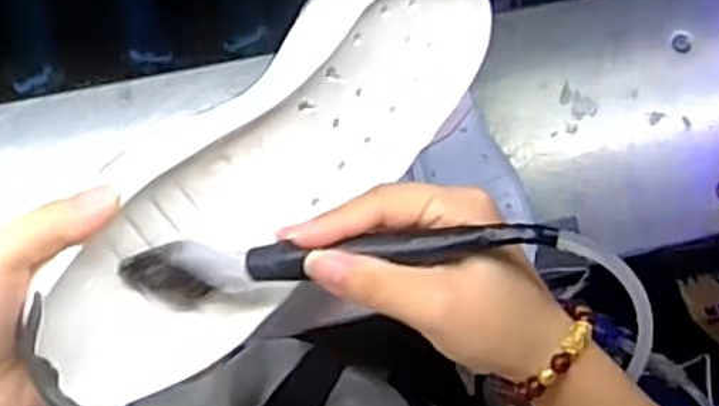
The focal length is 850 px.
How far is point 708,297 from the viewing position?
839 millimetres

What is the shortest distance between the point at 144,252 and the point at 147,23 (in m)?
0.431

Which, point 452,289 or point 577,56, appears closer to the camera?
point 452,289

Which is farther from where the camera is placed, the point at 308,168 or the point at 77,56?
the point at 77,56

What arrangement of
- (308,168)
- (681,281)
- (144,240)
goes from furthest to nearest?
(681,281) → (308,168) → (144,240)

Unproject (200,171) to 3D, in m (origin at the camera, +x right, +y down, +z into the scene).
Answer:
(-0.068, -0.013, 0.357)

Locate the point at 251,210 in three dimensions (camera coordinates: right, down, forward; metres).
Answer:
(-0.049, 0.003, 0.379)

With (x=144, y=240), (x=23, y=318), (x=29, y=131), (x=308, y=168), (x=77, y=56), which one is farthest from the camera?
(x=77, y=56)

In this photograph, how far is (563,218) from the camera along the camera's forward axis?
27.72 inches

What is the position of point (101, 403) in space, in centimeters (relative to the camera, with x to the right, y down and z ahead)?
(-10.4, 8.1, 33.9)

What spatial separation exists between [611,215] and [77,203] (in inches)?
20.04

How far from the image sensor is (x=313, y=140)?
0.389 m

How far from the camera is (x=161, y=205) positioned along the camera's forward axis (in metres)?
0.349

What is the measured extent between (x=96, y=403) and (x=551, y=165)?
0.471 m

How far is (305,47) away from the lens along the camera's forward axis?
37.4 centimetres

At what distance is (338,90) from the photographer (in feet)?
1.274

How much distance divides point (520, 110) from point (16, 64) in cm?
42.8

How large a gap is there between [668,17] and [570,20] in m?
0.093

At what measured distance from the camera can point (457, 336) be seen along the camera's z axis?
32.6cm

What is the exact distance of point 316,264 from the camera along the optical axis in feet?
1.072

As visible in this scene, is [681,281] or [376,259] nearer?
[376,259]

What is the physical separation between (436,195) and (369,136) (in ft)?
0.292

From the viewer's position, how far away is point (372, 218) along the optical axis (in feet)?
1.079
